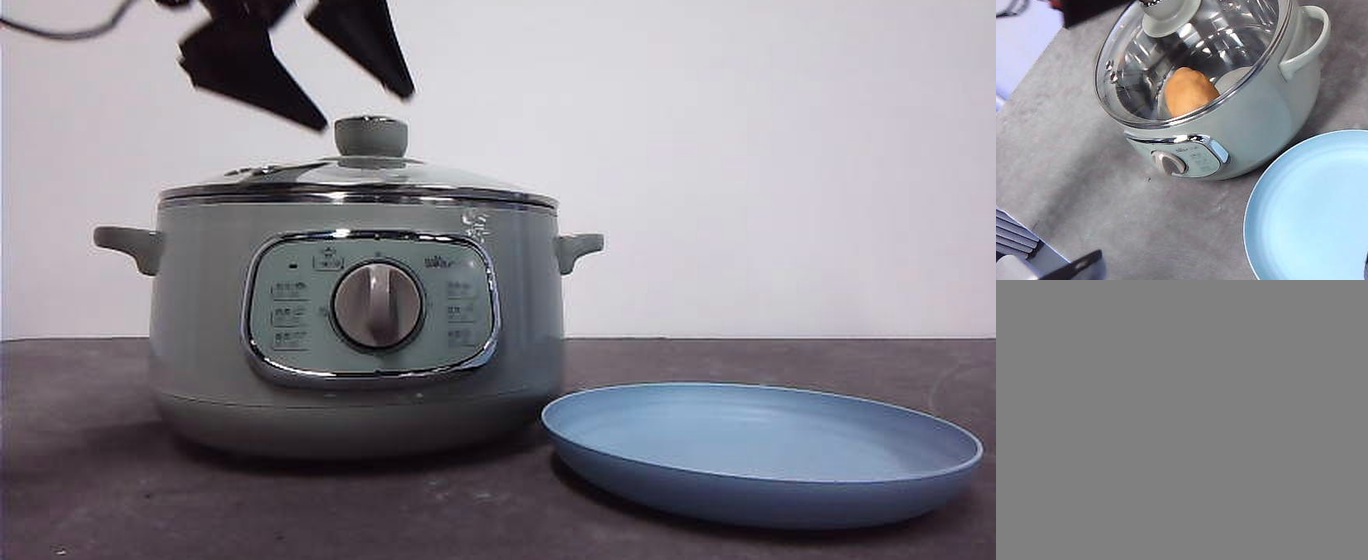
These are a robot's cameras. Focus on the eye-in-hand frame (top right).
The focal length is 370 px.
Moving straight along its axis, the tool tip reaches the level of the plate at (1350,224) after 22.8 cm.
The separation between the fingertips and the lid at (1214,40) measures 44.4 cm.
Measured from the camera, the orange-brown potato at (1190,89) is 41.1 cm away.
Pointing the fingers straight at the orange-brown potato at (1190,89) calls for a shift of 5.0 cm left and 2.5 cm up.
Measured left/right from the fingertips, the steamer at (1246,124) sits 1.1 cm right.
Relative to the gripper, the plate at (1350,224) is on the right.
